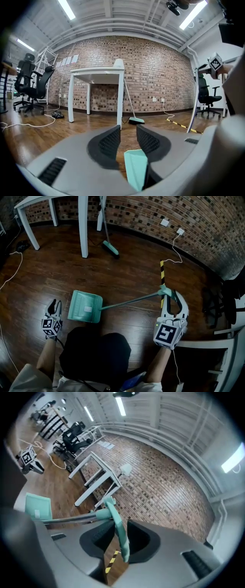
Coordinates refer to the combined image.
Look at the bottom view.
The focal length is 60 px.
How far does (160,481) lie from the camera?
1.125 meters

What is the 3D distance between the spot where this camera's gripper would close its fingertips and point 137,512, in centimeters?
105.6

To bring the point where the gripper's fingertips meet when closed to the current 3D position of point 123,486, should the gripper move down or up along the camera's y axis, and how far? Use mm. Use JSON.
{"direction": "up", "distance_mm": 115}

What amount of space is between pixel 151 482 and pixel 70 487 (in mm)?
1591

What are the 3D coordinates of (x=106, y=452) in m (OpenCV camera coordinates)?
(-0.524, -1.275, 1.737)

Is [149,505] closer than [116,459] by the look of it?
Yes

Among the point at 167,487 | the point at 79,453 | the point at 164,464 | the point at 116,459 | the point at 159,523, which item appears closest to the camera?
the point at 159,523

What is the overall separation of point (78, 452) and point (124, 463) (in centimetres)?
271.4

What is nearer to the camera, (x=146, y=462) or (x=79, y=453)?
(x=146, y=462)

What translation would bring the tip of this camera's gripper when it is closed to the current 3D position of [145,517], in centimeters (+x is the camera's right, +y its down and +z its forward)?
(43.9, 47.9, 87.6)

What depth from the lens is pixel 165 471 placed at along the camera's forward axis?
3.802 feet

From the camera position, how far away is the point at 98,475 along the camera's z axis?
149.6 centimetres

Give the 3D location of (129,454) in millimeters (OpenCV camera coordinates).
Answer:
(210, -1026, 1511)

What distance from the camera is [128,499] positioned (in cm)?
115.5

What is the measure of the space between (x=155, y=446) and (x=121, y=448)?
44.21 inches

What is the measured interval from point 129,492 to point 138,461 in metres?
0.842

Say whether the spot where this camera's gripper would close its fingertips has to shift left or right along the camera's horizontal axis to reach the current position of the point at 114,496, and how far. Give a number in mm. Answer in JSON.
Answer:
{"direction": "left", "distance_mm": 158}

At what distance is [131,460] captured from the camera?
56.33 inches

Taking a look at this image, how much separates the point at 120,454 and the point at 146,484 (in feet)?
3.880

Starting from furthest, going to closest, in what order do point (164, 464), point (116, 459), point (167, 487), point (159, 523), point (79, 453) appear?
point (79, 453) > point (116, 459) > point (164, 464) > point (167, 487) > point (159, 523)

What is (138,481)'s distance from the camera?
123.0 centimetres

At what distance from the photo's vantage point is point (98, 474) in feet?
4.933

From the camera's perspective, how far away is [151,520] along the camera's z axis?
0.939 meters

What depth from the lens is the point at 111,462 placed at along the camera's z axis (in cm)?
154.2

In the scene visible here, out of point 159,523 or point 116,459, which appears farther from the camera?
point 116,459

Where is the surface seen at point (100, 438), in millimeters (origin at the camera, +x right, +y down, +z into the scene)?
(-1060, -2545, 2190)

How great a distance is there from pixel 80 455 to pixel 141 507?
3.287 meters
